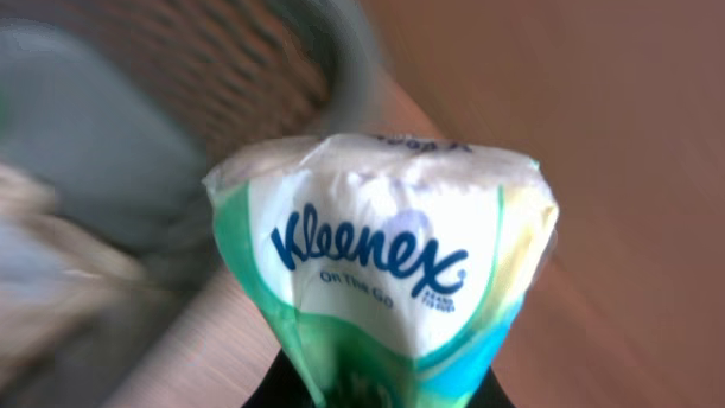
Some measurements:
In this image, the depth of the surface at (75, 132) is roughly 35 cm.
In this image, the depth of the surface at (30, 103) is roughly 34 cm.
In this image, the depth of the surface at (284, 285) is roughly 6 cm.
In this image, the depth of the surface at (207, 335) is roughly 40 cm.
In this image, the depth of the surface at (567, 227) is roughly 65 cm.
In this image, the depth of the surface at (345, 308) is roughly 6 cm.
